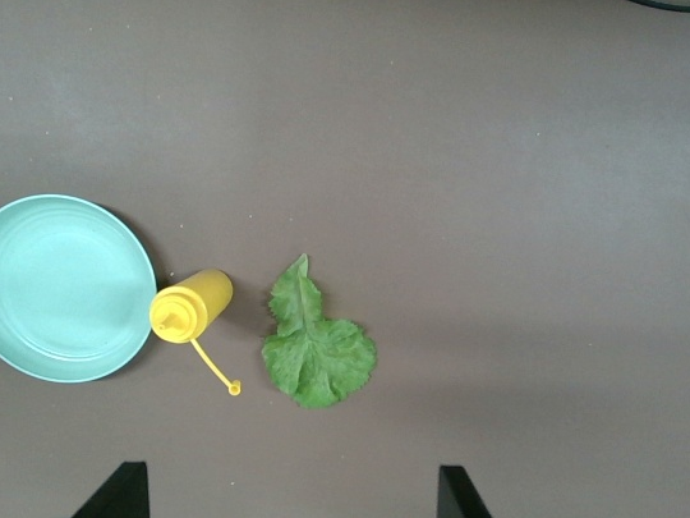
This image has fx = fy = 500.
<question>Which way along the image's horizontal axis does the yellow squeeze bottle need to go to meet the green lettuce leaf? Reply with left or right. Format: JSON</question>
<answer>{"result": "right"}</answer>
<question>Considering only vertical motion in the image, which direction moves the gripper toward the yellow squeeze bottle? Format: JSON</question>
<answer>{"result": "up"}</answer>
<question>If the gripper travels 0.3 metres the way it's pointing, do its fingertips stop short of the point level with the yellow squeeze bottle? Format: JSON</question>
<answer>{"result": false}</answer>
